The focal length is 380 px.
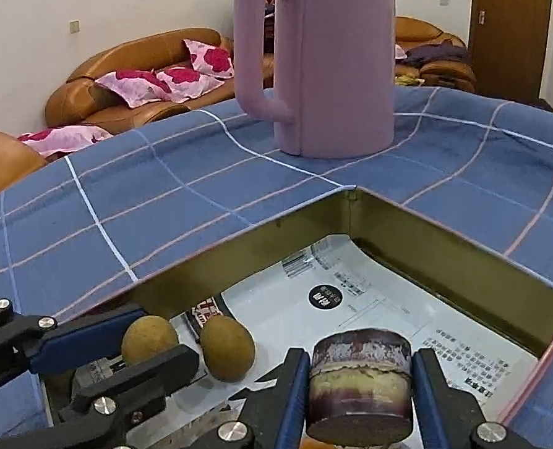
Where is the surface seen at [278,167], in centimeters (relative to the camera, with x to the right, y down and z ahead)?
(0.1, -5.6, 37.2)

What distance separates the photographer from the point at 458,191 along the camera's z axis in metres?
0.301

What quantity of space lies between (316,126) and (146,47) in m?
2.792

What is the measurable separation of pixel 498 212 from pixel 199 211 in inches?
9.60

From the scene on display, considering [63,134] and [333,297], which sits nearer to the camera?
[333,297]

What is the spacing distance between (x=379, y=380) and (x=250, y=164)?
31.3 centimetres

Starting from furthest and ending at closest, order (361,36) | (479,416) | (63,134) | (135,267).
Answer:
(63,134) → (361,36) → (135,267) → (479,416)

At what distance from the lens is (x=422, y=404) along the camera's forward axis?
0.088m

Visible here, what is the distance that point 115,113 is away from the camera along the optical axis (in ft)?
6.672

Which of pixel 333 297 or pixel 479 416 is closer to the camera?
pixel 479 416

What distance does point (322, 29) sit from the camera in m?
0.326

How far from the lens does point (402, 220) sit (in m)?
0.201

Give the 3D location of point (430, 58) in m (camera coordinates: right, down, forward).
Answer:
(1.299, -1.527, 2.979)

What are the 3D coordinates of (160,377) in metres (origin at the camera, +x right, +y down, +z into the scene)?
(-0.044, 0.053, 0.126)

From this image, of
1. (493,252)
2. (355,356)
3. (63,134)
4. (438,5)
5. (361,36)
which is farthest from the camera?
(438,5)

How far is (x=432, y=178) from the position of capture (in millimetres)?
324

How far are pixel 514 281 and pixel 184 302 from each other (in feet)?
0.540

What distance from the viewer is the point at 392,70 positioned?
369 millimetres

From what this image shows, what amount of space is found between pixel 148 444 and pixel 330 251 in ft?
0.514

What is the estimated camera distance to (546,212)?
26.1 cm

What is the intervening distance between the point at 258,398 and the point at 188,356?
0.171 ft

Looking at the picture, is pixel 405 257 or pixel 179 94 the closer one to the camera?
pixel 405 257

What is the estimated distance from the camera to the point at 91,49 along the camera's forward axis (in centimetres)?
244.7
